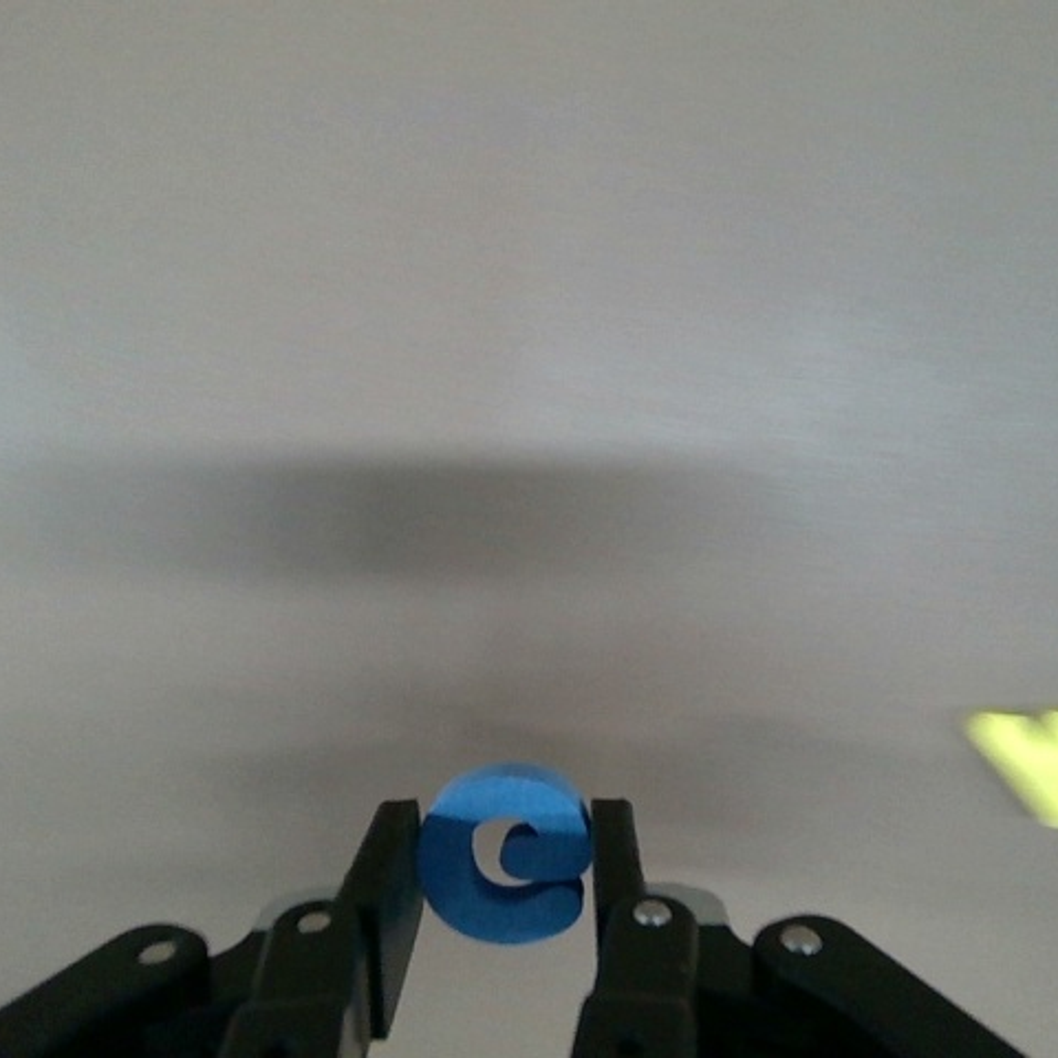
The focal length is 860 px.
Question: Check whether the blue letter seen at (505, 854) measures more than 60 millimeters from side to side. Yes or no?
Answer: No.

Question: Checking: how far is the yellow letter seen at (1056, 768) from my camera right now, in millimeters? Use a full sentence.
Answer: Looking through the camera, the yellow letter seen at (1056, 768) is about 197 millimeters away.

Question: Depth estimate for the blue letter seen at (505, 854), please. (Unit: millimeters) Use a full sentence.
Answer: The camera is separated from the blue letter seen at (505, 854) by 142 millimeters.

